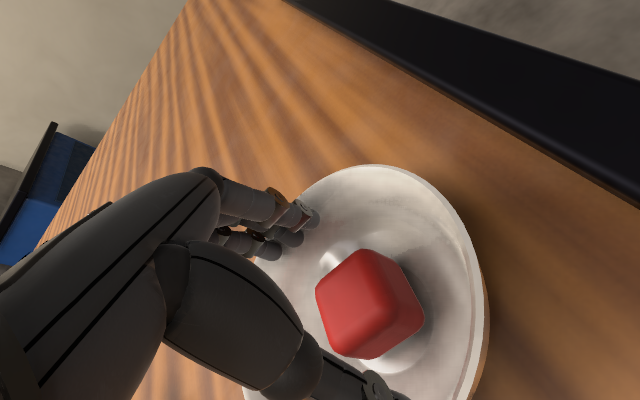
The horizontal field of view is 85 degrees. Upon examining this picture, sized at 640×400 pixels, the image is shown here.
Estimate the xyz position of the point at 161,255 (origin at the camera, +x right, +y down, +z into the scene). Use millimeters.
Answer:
(-34, 12, 76)

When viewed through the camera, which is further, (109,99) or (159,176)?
(109,99)

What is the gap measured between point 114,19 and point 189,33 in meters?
2.246

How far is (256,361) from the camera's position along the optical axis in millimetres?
80

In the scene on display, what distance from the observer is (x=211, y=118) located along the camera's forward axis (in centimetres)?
49.4

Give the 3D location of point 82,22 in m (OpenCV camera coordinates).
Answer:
(-1.664, -1.244, 2.457)

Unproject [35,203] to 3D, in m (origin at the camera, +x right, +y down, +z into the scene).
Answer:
(-1.664, 0.020, 2.051)

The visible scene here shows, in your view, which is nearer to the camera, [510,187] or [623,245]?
[623,245]

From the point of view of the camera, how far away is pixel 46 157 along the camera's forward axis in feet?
7.801

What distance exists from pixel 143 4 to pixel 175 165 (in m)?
2.633

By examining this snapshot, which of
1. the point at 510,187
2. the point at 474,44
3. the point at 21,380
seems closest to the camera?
the point at 21,380

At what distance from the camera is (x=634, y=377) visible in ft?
0.378

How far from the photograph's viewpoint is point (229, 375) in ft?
0.266

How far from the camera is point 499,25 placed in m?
1.214

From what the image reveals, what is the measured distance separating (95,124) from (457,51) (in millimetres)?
3324

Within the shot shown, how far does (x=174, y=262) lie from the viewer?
0.076 meters

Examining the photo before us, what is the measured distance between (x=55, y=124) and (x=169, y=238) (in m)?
3.264

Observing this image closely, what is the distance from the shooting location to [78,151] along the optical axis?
2.638 metres

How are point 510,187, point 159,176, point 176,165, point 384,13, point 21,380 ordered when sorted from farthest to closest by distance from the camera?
point 159,176 → point 176,165 → point 384,13 → point 510,187 → point 21,380

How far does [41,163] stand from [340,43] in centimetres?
262.2

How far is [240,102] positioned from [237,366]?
0.405 meters

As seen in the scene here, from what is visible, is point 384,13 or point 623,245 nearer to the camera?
point 623,245

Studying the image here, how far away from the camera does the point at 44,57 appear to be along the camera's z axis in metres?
2.494
